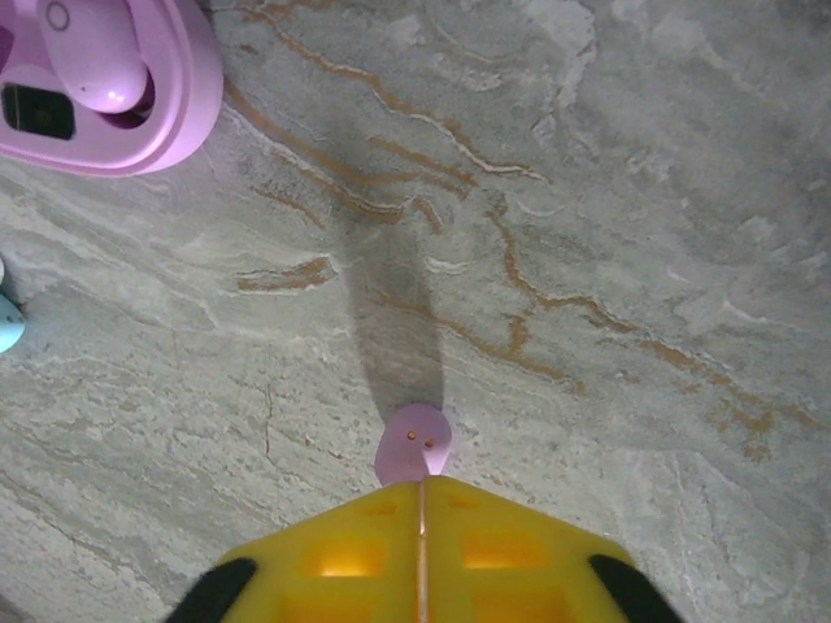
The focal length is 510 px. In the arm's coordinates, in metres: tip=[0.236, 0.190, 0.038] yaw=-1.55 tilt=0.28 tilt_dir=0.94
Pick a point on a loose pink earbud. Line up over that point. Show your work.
Loose pink earbud: at (416, 444)
Spot straight below the gripper: (442, 448)
Error right in the picture ≈ -0.006 m
Error up in the picture ≈ 0.001 m
Picture right, in the arm's axes = (cos(yaw), sin(yaw)) = (cos(-1.55), sin(-1.55)) = (0.021, -1.000)
Picture up, in the arm's axes = (-sin(yaw), cos(yaw)) = (1.000, 0.021)
Move = error right × picture right + error up × picture up = -0.006 × (0.021, -1.000) + 0.001 × (1.000, 0.021) = (0.001, 0.006) m
Goal = tip + move = (0.236, 0.190) + (0.001, 0.006) = (0.237, 0.196) m
Distance to move = √(0.001² + 0.006²) = 0.006 m
Lined up already (within 0.02 m)? 0.006 < 0.02, so yes
